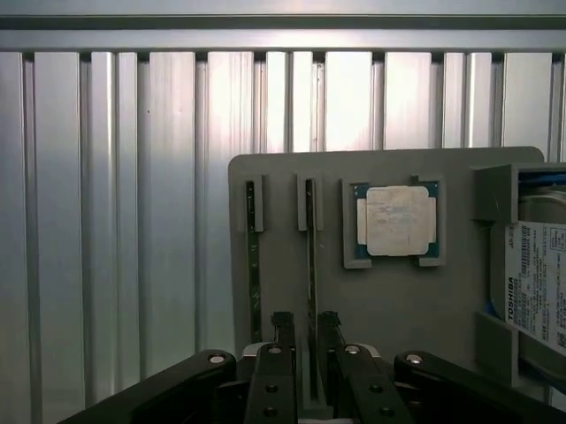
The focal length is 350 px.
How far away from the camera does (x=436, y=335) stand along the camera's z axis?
22.9cm

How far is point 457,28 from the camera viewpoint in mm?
232

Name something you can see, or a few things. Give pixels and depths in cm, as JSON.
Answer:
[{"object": "twin stick", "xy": [254, 265], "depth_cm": 22.4}, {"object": "ram", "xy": [311, 256], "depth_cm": 21.5}, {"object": "tray", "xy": [389, 300], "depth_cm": 22.8}]

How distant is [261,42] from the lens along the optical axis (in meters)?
0.233

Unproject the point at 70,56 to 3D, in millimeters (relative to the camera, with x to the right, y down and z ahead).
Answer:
(-145, -109, 235)

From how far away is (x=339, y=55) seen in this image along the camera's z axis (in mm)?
233

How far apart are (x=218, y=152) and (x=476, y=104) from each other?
176 mm

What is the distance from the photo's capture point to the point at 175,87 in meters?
0.236

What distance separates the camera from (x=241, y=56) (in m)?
0.234

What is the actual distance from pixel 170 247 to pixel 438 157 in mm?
189

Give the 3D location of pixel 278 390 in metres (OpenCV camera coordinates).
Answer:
(-0.001, 0.042, 0.083)

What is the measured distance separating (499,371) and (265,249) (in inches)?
6.23

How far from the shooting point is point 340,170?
0.745 feet

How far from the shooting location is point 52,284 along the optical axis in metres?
0.241

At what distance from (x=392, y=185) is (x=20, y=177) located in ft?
0.830
